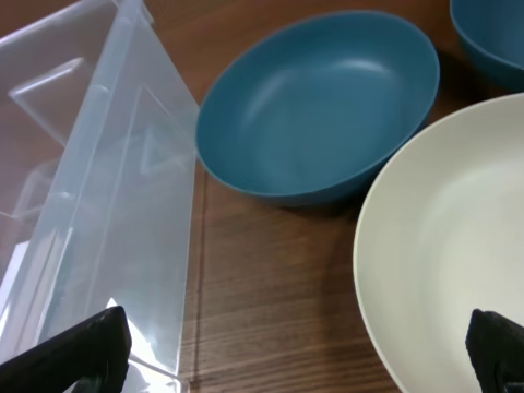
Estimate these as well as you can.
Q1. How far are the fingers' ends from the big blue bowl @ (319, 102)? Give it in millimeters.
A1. 270 mm.

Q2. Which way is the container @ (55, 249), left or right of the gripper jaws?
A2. Left.

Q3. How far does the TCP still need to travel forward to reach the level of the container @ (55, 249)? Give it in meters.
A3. 0.06 m.

